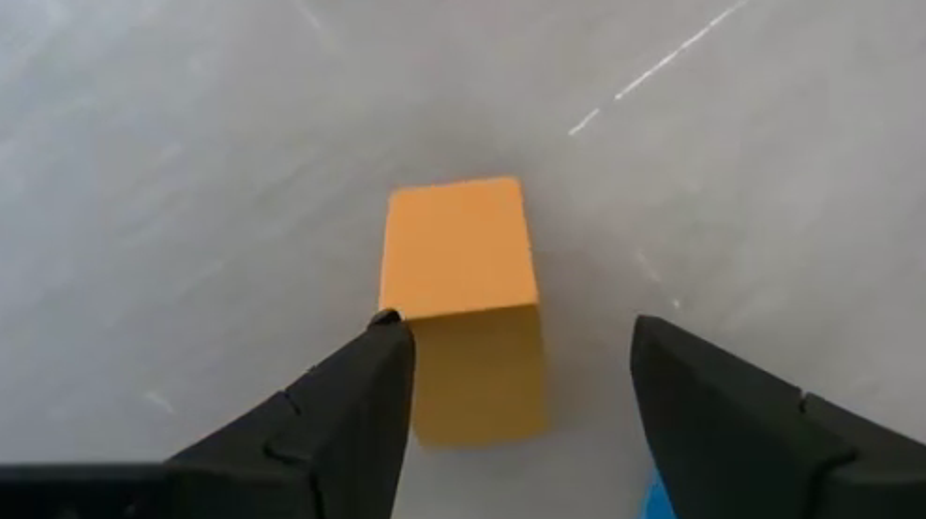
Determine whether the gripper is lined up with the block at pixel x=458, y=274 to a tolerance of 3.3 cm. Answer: yep
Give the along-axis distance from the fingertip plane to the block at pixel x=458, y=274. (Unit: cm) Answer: Roughly 1 cm ahead of the tips.
